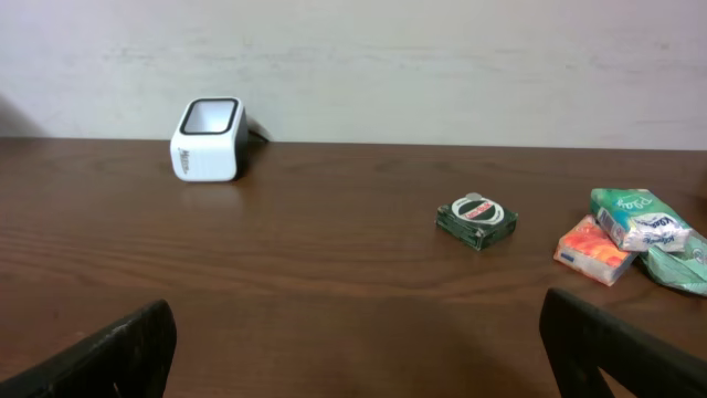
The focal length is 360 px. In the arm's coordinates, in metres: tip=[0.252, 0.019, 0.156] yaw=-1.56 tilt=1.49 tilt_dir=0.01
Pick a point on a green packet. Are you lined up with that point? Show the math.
Green packet: at (676, 269)
Going straight down, the gripper lands: below the picture
Offset right in the picture: about 0.287 m
Offset up in the picture: about 0.182 m
Picture right, in the arm's axes = (cos(yaw), sin(yaw)) = (cos(-1.56), sin(-1.56)) = (0.011, -1.000)
Picture up, in the arm's axes = (-sin(yaw), cos(yaw)) = (1.000, 0.011)
Move = offset right * picture right + offset up * picture up = 0.287 * (0.011, -1.000) + 0.182 * (1.000, 0.011) = (0.185, -0.285) m
Target = tip + move = (0.252, 0.019) + (0.185, -0.285) = (0.437, -0.266) m
Length of the move = sqrt(0.185^2 + (-0.285)^2) = 0.340 m
Lined up (within 0.02 m)? 0.340 >= 0.02, so no
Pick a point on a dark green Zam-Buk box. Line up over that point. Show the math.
Dark green Zam-Buk box: at (475, 219)
Going straight down, the gripper lands: below the picture
Offset right in the picture: about 0.131 m
Offset up in the picture: about 0.260 m
Picture right, in the arm's axes = (cos(yaw), sin(yaw)) = (cos(-1.56), sin(-1.56)) = (0.011, -1.000)
Picture up, in the arm's axes = (-sin(yaw), cos(yaw)) = (1.000, 0.011)
Move = offset right * picture right + offset up * picture up = 0.131 * (0.011, -1.000) + 0.260 * (1.000, 0.011) = (0.261, -0.128) m
Target = tip + move = (0.252, 0.019) + (0.261, -0.128) = (0.513, -0.109) m
Length of the move = sqrt(0.261^2 + (-0.128)^2) = 0.291 m
Already lined up (within 0.02 m)? 0.291 >= 0.02, so no
